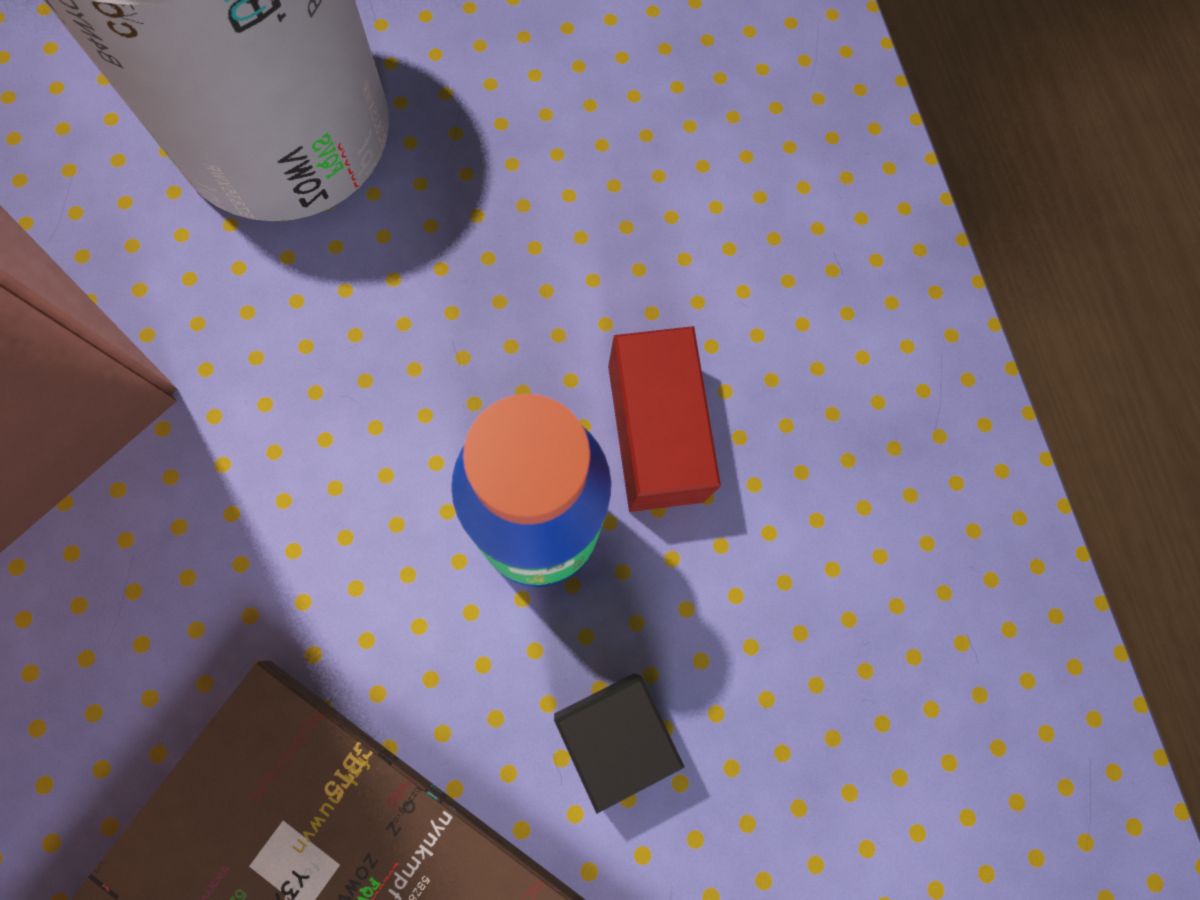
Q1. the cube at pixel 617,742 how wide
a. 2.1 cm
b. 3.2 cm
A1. b

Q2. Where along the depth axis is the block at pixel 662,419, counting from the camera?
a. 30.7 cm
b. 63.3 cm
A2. a

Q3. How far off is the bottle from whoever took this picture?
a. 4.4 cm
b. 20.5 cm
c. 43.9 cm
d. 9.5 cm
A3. b

